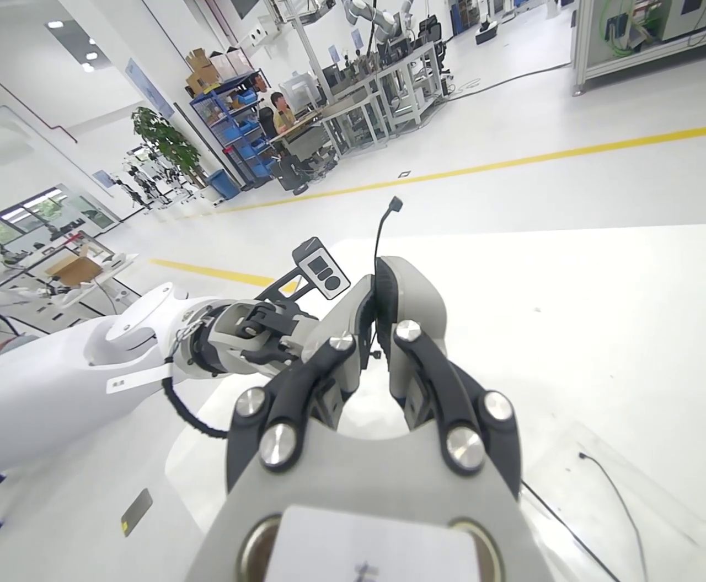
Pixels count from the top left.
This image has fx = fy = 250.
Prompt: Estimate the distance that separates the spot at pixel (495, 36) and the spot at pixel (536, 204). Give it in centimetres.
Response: 539.3 centimetres

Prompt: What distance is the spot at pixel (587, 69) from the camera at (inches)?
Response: 86.7 inches

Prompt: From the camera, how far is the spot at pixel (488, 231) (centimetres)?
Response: 152.2 centimetres

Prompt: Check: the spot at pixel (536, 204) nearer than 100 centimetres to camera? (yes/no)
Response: no

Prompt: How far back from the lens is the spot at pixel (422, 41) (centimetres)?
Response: 351.9 centimetres

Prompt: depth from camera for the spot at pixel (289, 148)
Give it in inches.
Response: 148.2 inches

